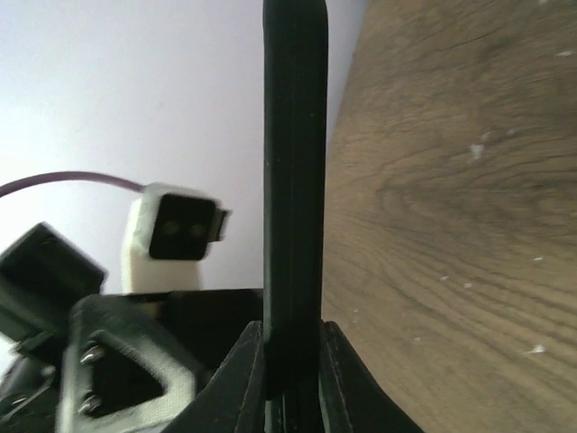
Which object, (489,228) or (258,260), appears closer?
(489,228)

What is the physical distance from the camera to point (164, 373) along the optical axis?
0.136 metres

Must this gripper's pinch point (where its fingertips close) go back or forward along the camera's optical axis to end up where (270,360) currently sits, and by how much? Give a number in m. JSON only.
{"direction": "back", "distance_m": 0.022}

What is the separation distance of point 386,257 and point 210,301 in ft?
0.790

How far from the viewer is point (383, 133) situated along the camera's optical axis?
18.13 inches

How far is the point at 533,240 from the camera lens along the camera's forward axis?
23.7 cm

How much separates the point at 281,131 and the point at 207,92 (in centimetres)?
61.1

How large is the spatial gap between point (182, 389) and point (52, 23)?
64.4 cm

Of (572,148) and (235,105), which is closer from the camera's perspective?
(572,148)

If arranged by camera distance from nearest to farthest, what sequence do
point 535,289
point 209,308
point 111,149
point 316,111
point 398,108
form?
point 316,111
point 209,308
point 535,289
point 398,108
point 111,149

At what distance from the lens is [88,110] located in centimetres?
57.5

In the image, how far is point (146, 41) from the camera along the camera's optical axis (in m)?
0.585

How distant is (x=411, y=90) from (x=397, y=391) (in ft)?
1.091

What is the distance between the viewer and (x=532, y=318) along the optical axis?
0.226m

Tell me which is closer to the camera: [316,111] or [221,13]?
[316,111]

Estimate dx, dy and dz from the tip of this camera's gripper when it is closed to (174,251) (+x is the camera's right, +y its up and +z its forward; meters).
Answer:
(-0.068, 0.014, 0.113)

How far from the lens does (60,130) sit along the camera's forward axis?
0.565 meters

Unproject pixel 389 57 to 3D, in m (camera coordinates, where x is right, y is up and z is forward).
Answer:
(0.144, 0.224, 0.493)

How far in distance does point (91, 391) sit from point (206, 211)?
0.108 meters

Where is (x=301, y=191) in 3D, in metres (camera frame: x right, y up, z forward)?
(0.003, 0.005, 0.068)

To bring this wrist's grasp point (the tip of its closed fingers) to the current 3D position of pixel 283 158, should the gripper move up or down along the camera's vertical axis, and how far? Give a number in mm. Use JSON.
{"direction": "up", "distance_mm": 45}

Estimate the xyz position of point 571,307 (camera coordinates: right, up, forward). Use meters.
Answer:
(0.169, -0.054, 0.206)

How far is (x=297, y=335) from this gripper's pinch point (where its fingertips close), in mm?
25

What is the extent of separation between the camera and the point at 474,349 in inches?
10.26

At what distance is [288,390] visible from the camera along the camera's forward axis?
0.242ft

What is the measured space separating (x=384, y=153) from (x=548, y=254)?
249 millimetres

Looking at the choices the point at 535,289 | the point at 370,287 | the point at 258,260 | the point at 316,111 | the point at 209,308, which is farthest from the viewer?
the point at 258,260
